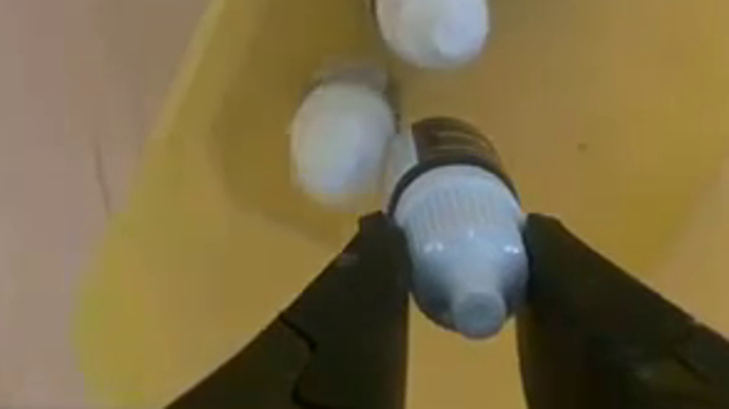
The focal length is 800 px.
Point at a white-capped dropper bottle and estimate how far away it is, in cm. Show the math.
Position in the image: (457, 214)
Edges: (407, 243), (521, 208)
Size in the image = sqrt((521 - 407)**2 + (243 - 208)**2) = 119 px
True size ~ 1.5 cm
Depth = focal length * true size / size in the image = 800 * 1.5 / 119 = 10.1 cm
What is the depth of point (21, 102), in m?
0.155
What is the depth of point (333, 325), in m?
0.074
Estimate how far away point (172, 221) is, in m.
0.167
